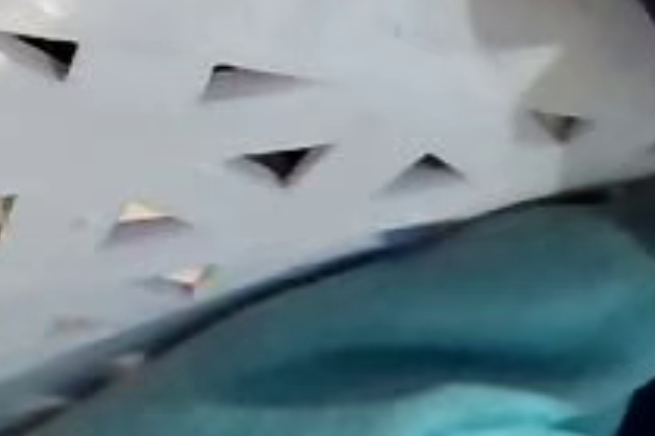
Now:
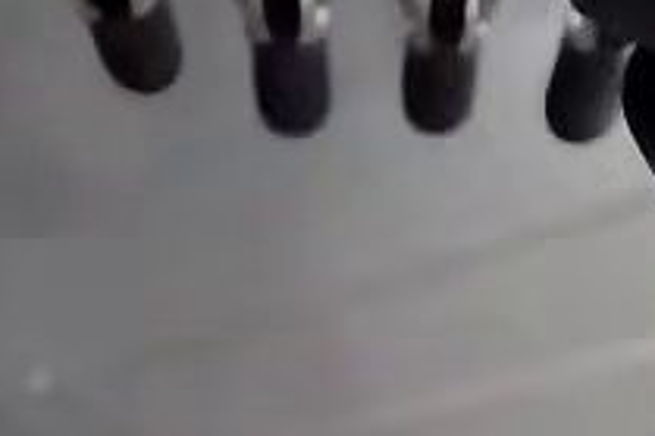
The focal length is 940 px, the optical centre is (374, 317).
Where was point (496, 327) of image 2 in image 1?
out of view
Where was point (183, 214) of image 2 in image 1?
out of view
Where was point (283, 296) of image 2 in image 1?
out of view
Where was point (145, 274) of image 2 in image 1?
out of view
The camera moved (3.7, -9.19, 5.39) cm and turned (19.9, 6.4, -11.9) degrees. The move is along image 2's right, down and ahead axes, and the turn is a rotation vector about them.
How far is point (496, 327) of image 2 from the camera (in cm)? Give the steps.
Same point in image 1: out of view, so can't triangulate
Depth by eye ≈ 19.8 cm
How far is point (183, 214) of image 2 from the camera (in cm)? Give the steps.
Same point in image 1: out of view, so can't triangulate
Depth by eye ≈ 18.1 cm
